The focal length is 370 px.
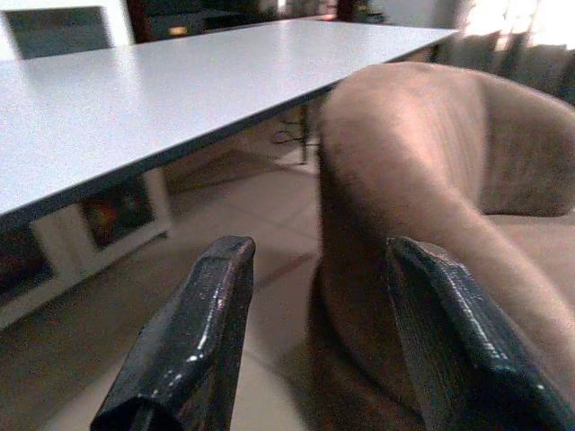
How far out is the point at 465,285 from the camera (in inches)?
2.82

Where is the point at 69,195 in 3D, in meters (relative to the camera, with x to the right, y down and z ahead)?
(-0.207, -0.021, 0.339)

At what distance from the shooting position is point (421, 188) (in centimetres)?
41.5

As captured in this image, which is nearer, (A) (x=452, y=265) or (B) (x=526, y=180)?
(A) (x=452, y=265)

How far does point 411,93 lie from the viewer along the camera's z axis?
659 mm

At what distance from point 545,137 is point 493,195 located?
0.549ft

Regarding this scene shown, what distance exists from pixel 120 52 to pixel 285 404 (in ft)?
3.04

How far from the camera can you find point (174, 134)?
0.43m

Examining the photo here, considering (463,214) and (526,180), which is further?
(526,180)

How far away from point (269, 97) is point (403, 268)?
50.9 cm

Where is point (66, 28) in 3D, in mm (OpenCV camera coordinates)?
(-560, -472, 899)

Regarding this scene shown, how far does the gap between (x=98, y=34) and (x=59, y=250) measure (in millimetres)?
593

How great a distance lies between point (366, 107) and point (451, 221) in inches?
8.76

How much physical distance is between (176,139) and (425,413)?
39.9 centimetres

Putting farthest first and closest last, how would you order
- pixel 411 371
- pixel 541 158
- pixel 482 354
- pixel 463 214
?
pixel 541 158
pixel 463 214
pixel 411 371
pixel 482 354

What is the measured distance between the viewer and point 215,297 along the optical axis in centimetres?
6.7

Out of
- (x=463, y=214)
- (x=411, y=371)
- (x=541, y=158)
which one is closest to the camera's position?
(x=411, y=371)

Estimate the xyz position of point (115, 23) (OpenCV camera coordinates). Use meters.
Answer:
(-0.467, -0.515, 0.959)

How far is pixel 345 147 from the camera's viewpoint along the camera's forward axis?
1.589 ft

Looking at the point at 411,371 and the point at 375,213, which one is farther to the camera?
the point at 375,213

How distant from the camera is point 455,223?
0.39 metres

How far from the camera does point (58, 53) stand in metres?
0.90

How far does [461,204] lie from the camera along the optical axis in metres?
0.40
